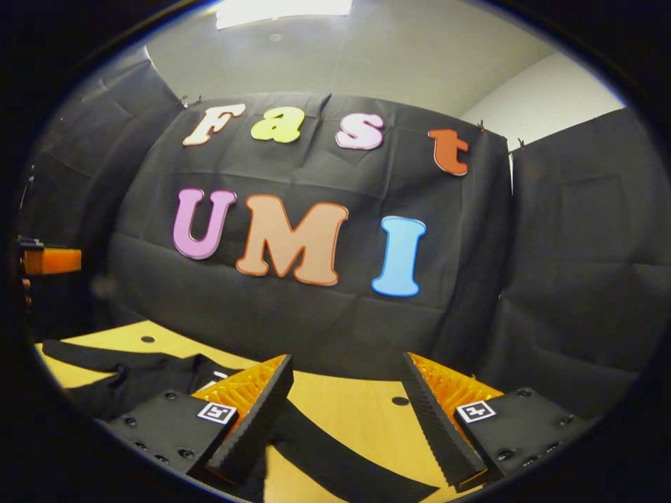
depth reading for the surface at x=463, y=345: 72.1 centimeters
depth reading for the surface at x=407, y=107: 87.3 centimeters
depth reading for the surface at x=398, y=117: 85.9 centimeters
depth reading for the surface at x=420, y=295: 74.0 centimeters
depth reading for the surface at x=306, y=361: 71.2 centimeters
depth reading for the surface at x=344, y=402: 50.1 centimeters
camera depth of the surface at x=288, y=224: 77.6 centimeters
